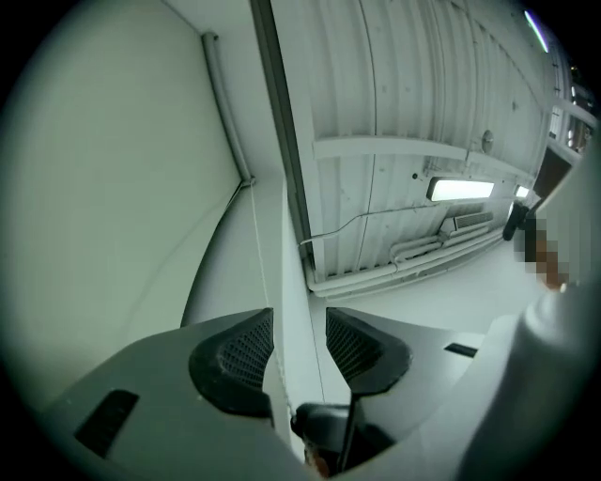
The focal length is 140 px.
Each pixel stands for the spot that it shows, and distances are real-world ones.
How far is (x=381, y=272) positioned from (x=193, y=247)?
5.049ft

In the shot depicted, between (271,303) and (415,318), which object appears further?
(415,318)

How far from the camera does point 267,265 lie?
0.286m

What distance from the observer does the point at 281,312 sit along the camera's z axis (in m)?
0.212

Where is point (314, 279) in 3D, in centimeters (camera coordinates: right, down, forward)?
(11.5, 39.7, 141.5)

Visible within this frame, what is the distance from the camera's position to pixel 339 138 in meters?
0.714

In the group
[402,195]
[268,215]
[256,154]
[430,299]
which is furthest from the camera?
[430,299]

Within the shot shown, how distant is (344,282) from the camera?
1.340 meters

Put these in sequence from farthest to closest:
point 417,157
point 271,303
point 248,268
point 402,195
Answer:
1. point 402,195
2. point 417,157
3. point 248,268
4. point 271,303

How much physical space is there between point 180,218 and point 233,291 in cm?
20.9

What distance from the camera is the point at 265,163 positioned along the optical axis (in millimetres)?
663

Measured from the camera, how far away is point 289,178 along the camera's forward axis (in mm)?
1016

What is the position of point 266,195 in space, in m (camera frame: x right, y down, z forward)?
(-0.145, -0.177, 0.537)

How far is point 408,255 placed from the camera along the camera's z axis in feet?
4.750

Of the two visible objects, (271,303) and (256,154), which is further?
(256,154)

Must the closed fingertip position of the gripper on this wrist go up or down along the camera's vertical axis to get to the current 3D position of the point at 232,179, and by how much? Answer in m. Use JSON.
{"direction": "up", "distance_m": 0.317}

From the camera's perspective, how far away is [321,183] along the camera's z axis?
1.069 metres

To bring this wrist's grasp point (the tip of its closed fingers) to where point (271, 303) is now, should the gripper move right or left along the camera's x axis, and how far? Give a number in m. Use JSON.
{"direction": "left", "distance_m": 0.060}

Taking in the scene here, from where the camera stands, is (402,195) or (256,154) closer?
(256,154)

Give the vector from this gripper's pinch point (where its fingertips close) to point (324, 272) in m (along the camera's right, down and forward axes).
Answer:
(0.227, 0.299, 1.405)

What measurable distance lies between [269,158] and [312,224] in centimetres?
57.0

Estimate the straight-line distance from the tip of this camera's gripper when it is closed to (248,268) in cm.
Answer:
21.8

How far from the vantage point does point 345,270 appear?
1.903m

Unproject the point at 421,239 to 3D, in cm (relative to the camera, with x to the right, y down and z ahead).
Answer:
(157.4, -2.2, 156.9)

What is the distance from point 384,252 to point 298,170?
1.487 m

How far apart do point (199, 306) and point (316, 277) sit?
4.219 ft

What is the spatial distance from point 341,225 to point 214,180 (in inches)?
46.21
